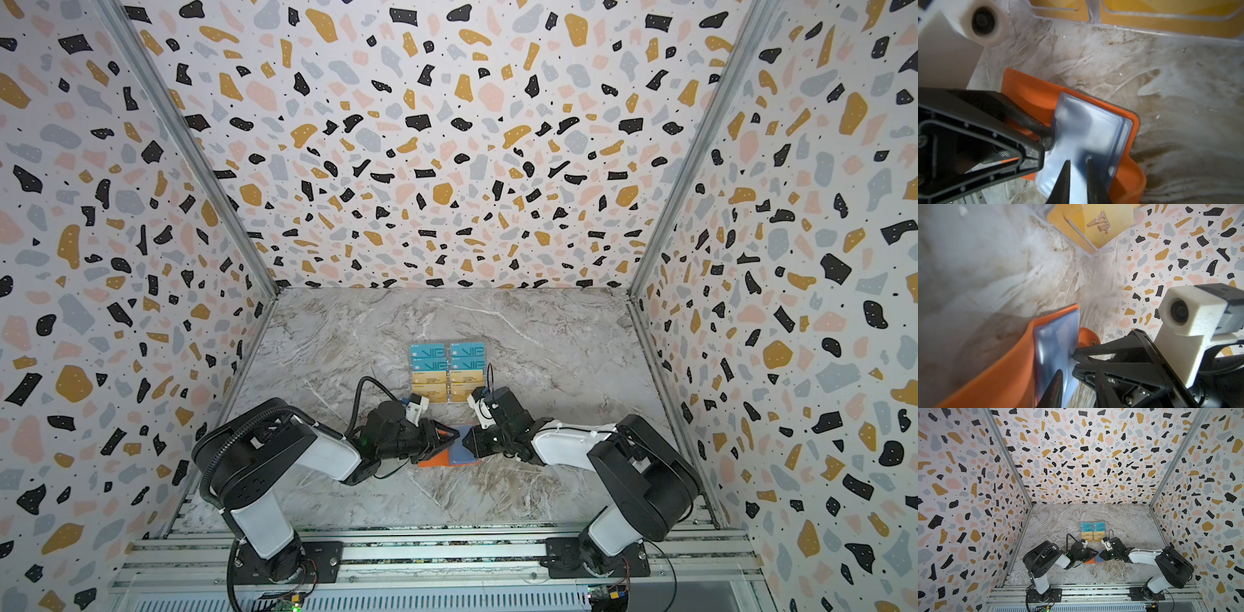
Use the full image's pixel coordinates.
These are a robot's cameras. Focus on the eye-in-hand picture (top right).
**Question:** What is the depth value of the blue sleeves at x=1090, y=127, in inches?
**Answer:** It's 3.8 in away.

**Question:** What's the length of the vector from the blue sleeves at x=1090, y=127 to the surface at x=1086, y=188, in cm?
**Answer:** It comes to 4.9 cm.

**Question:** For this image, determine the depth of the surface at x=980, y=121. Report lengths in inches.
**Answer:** Roughly 2.6 in.

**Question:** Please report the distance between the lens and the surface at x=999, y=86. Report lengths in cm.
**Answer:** Roughly 19.0 cm from the viewpoint.

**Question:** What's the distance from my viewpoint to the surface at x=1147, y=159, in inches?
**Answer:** 3.3 in.

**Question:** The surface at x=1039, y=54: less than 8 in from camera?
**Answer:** Yes

